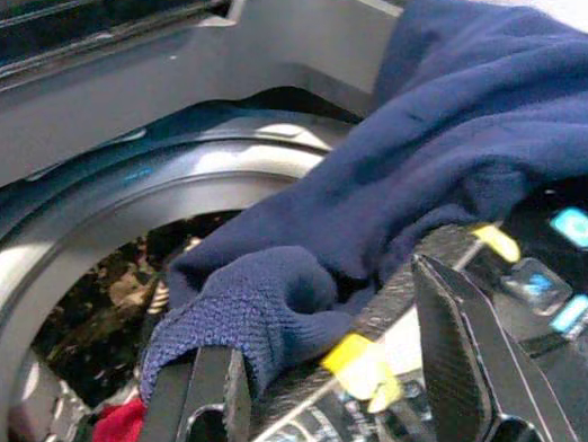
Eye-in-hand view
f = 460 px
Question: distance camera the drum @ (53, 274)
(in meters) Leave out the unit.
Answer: 0.401

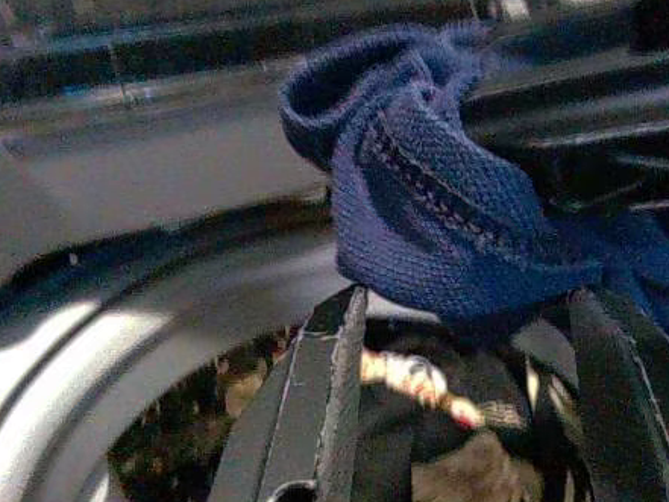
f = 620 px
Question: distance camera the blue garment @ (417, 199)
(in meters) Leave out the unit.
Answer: 0.105

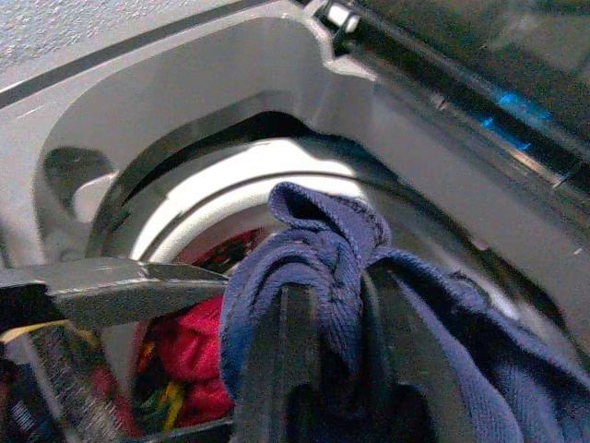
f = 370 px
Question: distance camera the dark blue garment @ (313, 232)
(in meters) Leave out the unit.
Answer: 0.101

